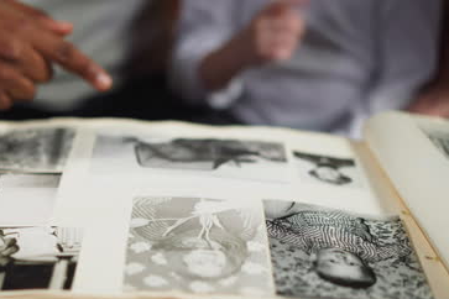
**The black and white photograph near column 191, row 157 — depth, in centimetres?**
51cm

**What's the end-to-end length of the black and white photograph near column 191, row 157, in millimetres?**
115mm

